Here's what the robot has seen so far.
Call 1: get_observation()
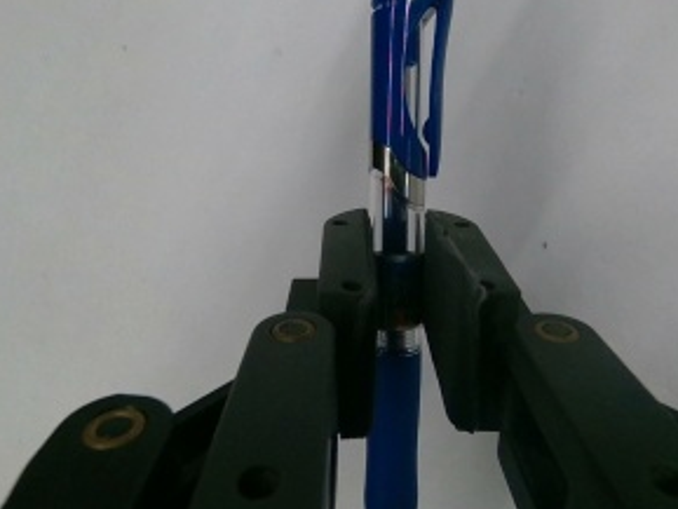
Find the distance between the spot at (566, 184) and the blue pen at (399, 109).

Roughly 0.075 m

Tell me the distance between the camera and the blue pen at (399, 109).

Roughly 0.089 m

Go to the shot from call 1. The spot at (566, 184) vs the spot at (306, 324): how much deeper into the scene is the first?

Roughly 0.064 m

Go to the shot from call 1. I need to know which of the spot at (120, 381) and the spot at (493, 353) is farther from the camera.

The spot at (120, 381)

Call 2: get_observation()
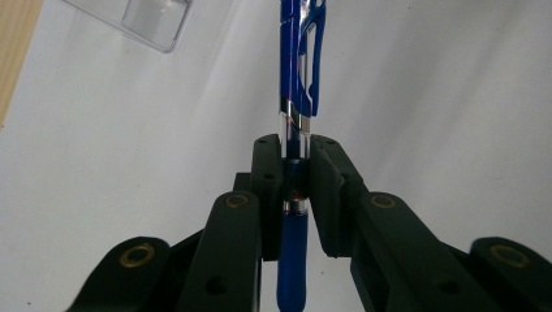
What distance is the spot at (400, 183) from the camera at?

Roughly 0.189 m

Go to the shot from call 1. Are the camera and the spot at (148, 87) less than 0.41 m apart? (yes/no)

Yes

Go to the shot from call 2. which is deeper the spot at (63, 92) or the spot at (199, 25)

The spot at (63, 92)

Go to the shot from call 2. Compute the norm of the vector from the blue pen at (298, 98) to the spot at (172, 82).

Roughly 0.171 m

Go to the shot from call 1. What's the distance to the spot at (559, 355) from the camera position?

Roughly 0.069 m

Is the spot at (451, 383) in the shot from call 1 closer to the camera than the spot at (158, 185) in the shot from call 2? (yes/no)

Yes

